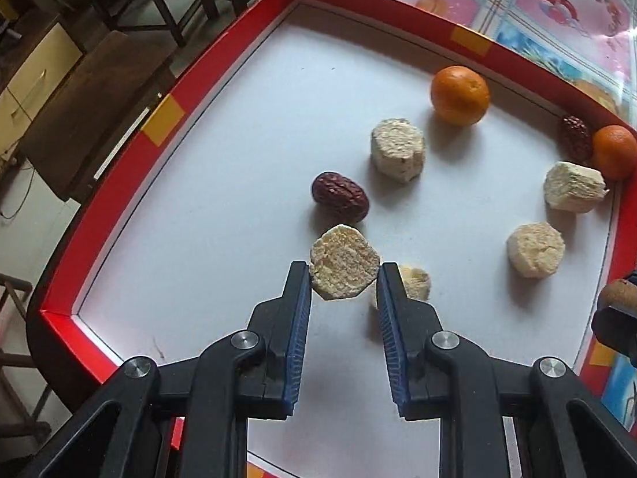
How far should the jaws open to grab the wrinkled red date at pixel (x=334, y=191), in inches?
0.7 inches
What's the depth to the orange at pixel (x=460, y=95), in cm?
Somewhere near 17.0 centimeters.
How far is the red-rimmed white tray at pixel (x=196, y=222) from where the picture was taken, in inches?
I'd estimate 6.8 inches.
